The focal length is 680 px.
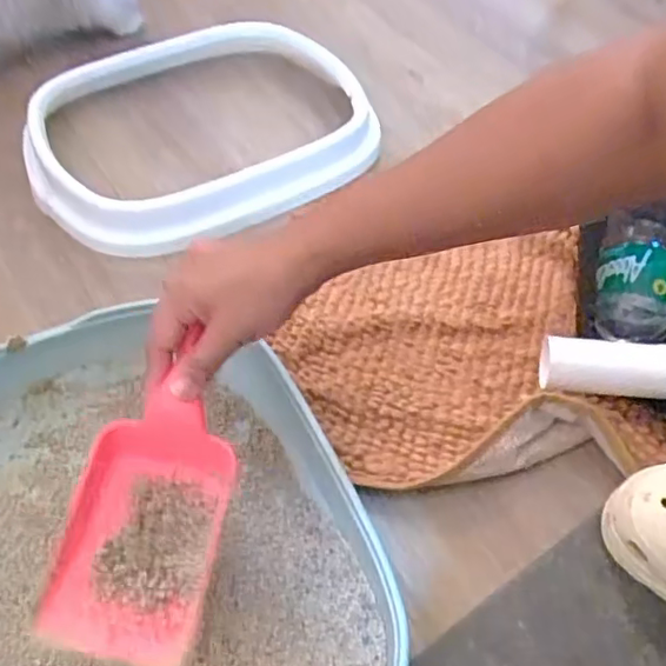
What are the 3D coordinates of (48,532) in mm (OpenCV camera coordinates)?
(-217, 152, 523)

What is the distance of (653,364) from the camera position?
0.56 meters

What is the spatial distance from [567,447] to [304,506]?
224 mm

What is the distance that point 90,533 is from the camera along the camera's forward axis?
40.4 centimetres

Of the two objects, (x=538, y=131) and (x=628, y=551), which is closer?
(x=538, y=131)

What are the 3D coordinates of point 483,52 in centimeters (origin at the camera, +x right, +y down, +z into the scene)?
(23.0, -43.0, 105.0)

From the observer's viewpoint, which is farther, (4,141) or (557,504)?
(4,141)

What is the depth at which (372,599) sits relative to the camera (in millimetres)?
472

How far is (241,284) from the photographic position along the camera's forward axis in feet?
1.32

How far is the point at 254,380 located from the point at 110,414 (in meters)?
0.13

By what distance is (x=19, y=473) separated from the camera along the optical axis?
54.6 cm

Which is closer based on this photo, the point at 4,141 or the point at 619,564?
the point at 619,564

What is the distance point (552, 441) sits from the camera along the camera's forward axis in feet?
1.85

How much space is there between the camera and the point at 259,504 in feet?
1.77

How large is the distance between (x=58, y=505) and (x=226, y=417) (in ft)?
0.48

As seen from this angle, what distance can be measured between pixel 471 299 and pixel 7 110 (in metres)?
0.57

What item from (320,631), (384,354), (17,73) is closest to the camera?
(320,631)

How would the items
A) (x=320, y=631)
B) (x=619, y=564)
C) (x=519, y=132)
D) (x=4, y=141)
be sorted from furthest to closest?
(x=4, y=141) > (x=619, y=564) > (x=320, y=631) > (x=519, y=132)

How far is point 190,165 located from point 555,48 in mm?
663

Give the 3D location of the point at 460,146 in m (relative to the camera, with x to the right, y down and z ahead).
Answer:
(0.070, -0.102, 0.374)

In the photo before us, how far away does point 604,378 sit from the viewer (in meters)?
0.56

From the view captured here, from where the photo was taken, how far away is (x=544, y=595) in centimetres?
49.9

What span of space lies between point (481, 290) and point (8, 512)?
469 mm
